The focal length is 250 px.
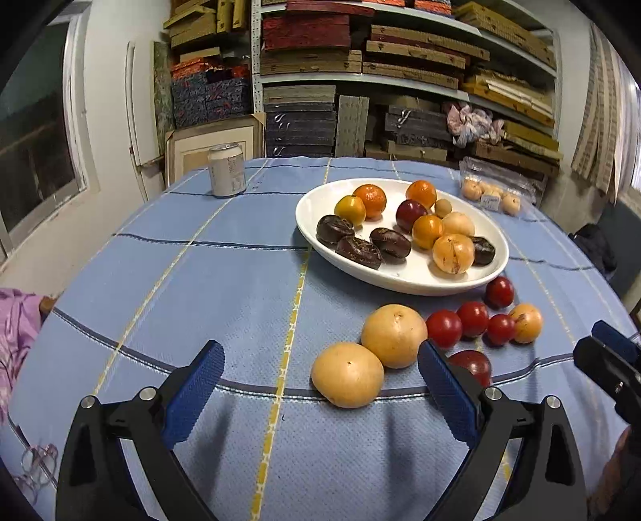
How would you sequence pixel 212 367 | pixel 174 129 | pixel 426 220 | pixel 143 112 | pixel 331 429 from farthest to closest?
pixel 174 129, pixel 143 112, pixel 426 220, pixel 331 429, pixel 212 367

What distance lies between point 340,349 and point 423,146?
1368mm

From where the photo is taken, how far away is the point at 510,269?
25.0cm

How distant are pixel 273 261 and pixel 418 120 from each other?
1.295 m

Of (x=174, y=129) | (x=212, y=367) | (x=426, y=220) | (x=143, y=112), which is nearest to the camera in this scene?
(x=212, y=367)

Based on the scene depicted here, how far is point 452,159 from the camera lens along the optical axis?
1186mm

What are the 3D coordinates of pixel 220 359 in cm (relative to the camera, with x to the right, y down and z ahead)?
(-5.0, 4.2, 10.8)

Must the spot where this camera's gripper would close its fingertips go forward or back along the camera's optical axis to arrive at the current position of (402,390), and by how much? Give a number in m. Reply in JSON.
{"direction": "forward", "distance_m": 0.019}

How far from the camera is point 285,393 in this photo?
0.149 metres

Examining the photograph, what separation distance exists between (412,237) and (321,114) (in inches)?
47.13

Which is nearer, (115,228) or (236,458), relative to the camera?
(236,458)

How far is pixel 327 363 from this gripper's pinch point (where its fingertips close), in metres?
0.022

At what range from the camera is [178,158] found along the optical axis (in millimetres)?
1171

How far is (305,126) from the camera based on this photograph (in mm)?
1179

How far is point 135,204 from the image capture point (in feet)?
3.524

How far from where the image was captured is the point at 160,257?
261mm

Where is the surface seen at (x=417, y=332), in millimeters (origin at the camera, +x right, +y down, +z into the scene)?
(62, 39, 149)

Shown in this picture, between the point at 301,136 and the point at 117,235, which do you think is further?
the point at 301,136

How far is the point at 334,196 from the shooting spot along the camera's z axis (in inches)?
13.25

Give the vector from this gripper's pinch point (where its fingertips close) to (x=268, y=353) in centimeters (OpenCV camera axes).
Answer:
(-3.9, 2.5, 4.2)

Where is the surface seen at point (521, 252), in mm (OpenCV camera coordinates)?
(302, -31, 282)

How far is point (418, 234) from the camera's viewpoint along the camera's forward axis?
24.9 cm

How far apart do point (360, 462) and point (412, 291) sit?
5.31 inches

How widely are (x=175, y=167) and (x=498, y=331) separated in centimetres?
160.9

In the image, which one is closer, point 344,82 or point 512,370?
point 512,370

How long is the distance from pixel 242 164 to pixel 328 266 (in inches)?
10.83

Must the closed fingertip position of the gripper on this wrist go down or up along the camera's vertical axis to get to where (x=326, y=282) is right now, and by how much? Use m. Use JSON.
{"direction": "up", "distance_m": 0.026}
